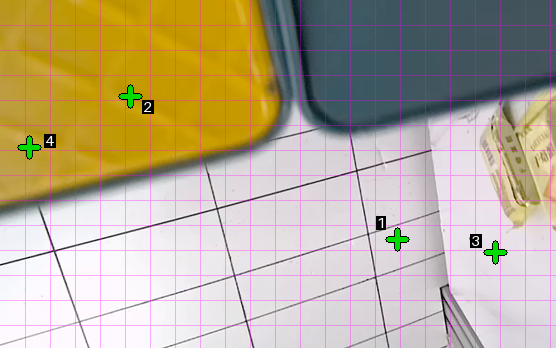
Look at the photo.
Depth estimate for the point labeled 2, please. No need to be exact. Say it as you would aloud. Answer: seven centimetres
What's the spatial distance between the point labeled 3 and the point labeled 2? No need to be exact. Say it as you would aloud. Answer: forty-one centimetres
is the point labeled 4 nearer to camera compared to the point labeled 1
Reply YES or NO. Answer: YES
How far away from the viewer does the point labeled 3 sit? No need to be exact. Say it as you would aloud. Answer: forty-one centimetres
